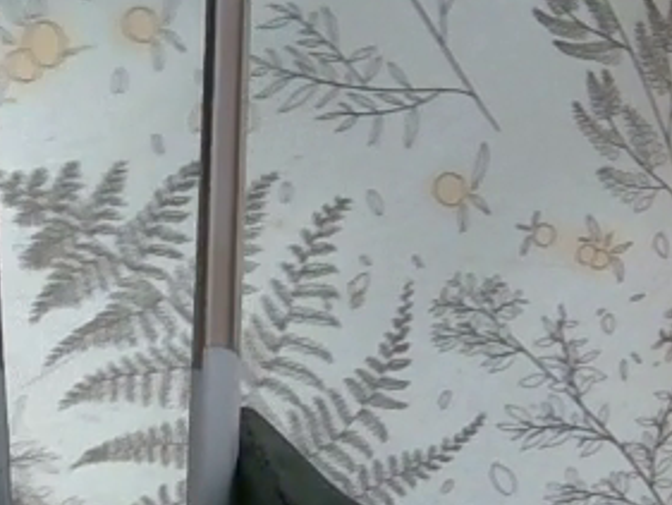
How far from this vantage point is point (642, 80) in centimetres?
27.8

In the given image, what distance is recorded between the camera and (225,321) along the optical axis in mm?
122

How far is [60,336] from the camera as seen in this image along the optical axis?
0.872 ft

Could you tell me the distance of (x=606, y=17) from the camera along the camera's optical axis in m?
0.272

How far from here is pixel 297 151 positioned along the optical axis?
0.266 metres

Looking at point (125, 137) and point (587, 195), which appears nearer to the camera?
point (125, 137)

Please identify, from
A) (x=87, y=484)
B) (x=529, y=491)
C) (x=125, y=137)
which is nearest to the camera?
(x=125, y=137)

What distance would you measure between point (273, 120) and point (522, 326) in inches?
3.39

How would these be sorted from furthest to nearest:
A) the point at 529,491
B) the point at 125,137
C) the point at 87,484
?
the point at 529,491 → the point at 87,484 → the point at 125,137

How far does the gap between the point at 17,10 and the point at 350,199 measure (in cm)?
9.6

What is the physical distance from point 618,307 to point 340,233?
7.6cm

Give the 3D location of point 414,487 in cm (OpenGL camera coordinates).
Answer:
(2.1, -6.5, -29.4)

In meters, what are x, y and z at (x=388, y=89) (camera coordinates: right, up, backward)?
(0.012, 0.040, -0.267)

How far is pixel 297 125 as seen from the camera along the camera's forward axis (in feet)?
0.868

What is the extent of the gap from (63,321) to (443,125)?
10.9 cm

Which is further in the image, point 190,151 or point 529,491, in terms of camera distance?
point 529,491

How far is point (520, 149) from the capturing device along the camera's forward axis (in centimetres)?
27.6

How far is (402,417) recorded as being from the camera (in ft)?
0.947

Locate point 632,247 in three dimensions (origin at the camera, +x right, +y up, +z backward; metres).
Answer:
(0.074, 0.001, -0.288)

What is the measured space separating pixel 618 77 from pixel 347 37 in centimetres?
6.8

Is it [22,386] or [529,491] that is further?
[529,491]

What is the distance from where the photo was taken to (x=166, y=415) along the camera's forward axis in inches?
10.88
